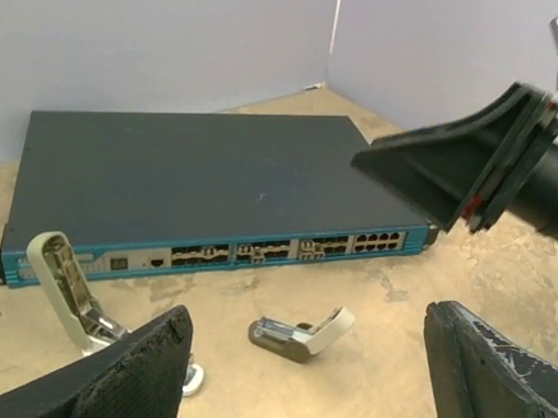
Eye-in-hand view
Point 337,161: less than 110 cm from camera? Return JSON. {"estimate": true}
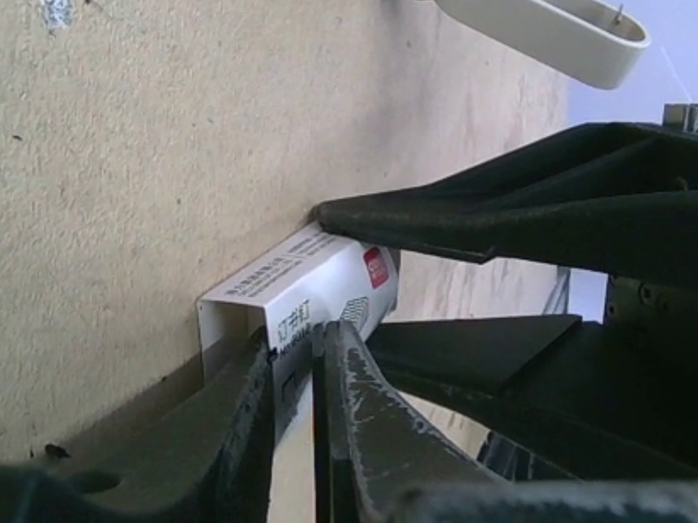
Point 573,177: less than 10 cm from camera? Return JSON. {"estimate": false}
